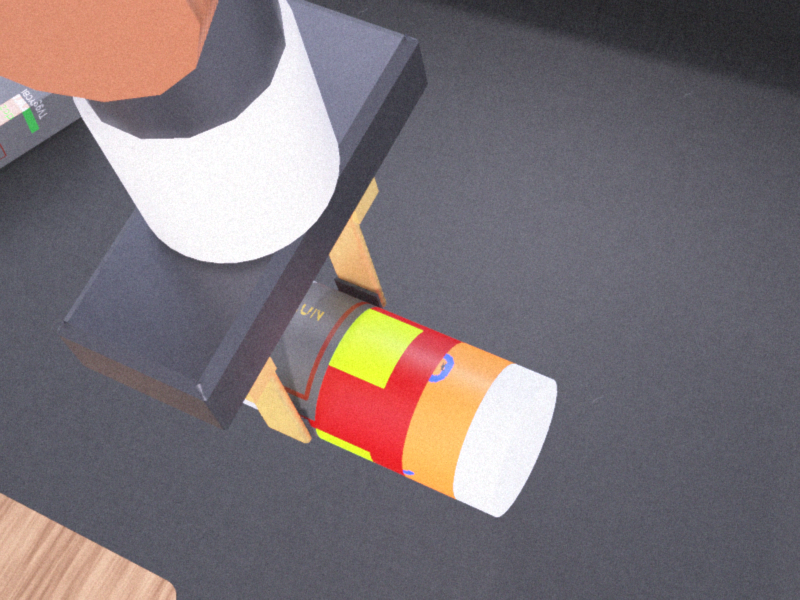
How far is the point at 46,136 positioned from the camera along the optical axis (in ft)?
2.89

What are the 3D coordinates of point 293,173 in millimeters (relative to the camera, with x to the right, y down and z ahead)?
(-28, -33, 389)

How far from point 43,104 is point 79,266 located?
0.10m

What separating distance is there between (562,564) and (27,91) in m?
0.41

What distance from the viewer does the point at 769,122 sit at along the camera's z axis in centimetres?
87.5

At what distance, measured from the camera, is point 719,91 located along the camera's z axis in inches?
34.88

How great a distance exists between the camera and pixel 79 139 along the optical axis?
884 millimetres

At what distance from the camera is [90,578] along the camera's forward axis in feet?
2.51

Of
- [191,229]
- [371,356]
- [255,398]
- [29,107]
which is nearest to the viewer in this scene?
[191,229]

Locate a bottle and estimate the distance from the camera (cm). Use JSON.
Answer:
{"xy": [414, 398], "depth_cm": 50.9}

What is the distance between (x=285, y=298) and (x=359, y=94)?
6.4cm

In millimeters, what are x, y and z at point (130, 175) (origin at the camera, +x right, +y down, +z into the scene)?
(-69, -32, 379)

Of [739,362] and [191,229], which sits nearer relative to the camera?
[191,229]

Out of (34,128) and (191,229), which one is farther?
(34,128)

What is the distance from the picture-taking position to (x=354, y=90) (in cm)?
43.4

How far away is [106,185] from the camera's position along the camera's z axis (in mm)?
869

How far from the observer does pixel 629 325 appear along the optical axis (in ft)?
2.69
